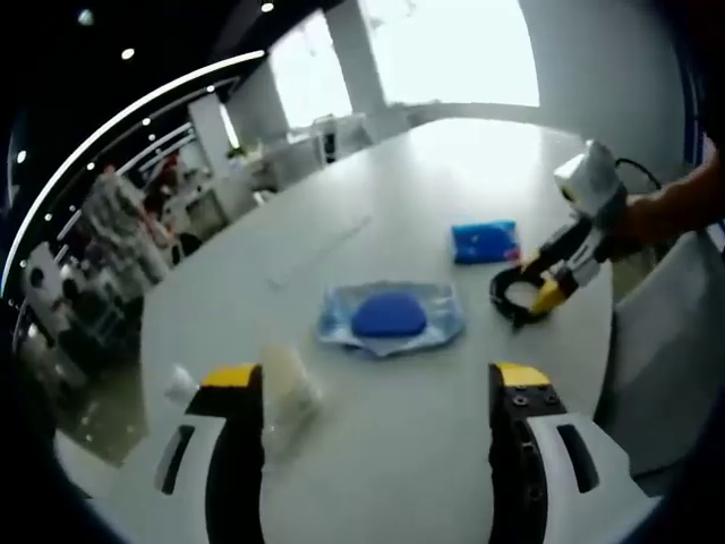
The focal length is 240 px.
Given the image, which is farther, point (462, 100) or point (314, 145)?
point (462, 100)

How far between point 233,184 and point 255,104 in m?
2.691

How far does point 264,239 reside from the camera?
67.3 cm

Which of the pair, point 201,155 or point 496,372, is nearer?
point 496,372

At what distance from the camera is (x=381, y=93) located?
2.273 meters

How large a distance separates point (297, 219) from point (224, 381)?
27.18 inches

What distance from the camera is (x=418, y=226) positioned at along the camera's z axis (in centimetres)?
53.4

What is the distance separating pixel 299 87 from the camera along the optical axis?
2.912 meters

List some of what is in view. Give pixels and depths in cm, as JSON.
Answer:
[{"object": "paper cup", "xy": [289, 391], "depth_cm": 21.5}, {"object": "table", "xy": [397, 442], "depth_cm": 21.8}, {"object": "pouch", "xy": [391, 315], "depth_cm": 34.5}]

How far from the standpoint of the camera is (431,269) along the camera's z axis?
420 mm

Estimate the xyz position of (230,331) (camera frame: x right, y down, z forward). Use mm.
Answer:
(-283, 128, 410)

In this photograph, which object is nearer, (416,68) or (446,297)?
(446,297)

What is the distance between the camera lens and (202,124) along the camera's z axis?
11.232 ft

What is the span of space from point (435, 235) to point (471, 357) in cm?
28.4

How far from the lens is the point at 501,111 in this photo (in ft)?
5.308

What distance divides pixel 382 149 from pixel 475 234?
96.9 centimetres

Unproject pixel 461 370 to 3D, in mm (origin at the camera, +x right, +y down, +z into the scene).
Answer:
(113, 129, 269)

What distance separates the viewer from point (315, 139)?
161.7 centimetres
